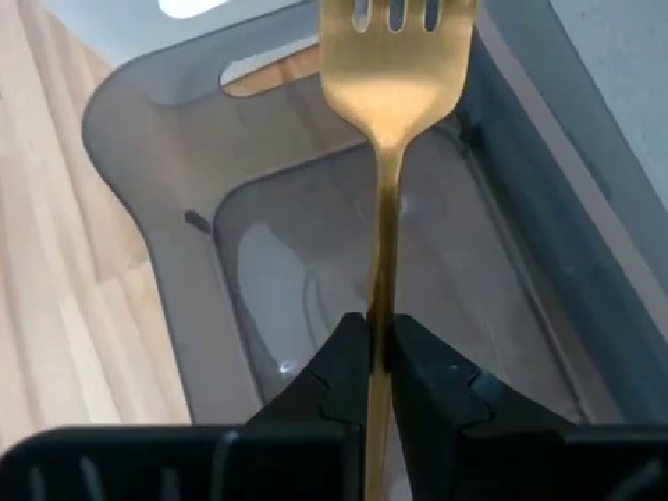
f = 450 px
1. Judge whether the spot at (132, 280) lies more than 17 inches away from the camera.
no
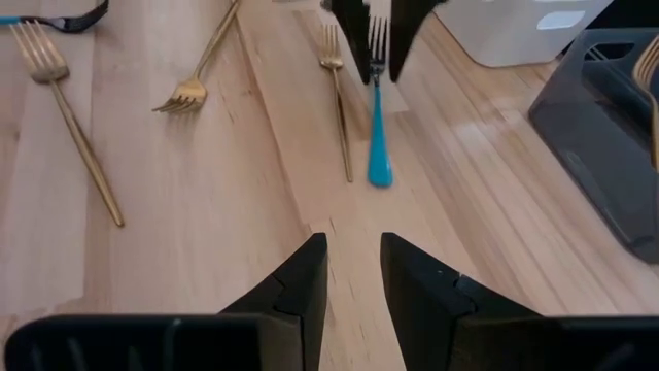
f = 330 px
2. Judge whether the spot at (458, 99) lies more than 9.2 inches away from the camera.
yes
